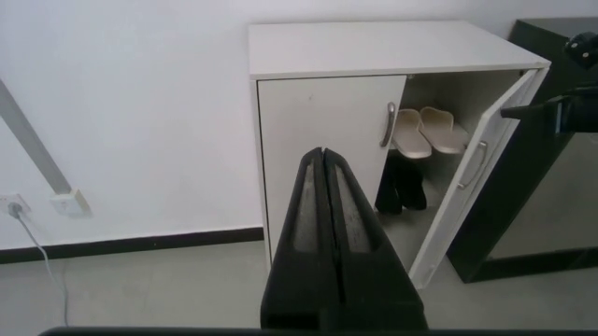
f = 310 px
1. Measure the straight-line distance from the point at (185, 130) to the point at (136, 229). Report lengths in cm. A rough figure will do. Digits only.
47
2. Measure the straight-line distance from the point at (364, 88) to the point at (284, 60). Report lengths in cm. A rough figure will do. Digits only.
14
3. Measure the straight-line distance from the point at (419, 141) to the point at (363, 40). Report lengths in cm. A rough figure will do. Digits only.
26
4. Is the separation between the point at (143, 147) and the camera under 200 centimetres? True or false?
true
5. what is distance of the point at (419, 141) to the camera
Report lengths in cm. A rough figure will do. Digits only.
71
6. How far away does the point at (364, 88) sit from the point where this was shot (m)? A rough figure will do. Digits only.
0.52
